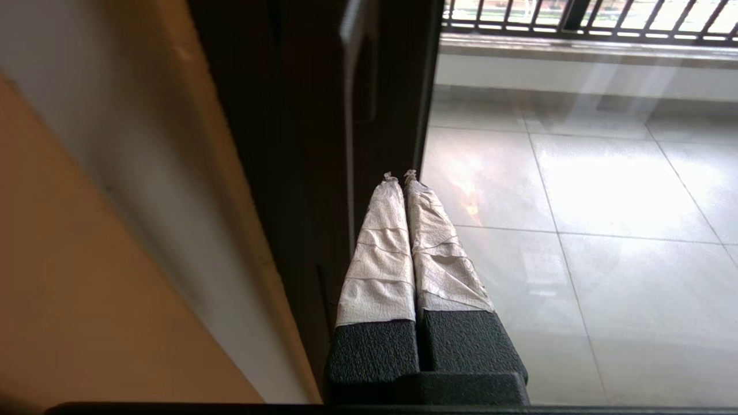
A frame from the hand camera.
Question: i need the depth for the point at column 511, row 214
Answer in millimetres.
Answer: The camera is 1482 mm from the point at column 511, row 214.

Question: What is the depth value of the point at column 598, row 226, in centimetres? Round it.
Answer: Looks like 145 cm.

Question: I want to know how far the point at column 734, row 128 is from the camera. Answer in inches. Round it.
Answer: I'd say 70 in.

